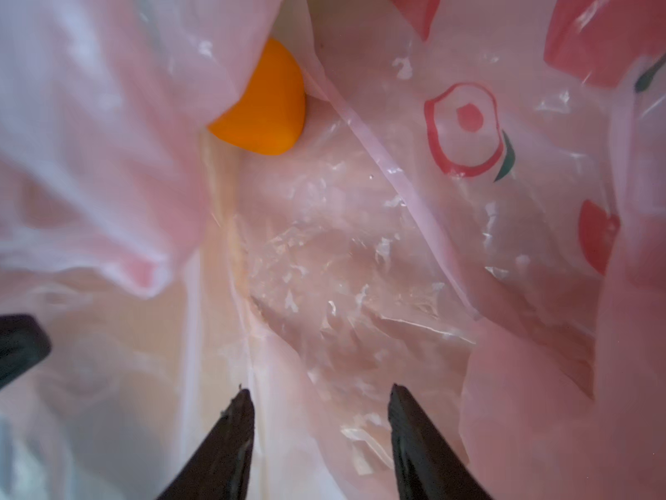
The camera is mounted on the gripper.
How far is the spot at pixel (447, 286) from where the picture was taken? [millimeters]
155 mm

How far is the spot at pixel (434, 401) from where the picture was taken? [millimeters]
155 mm

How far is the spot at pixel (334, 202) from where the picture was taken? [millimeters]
193 mm

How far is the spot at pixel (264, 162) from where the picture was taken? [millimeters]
229 mm

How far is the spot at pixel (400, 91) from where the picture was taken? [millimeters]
172 mm

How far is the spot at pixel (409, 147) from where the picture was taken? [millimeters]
168 mm

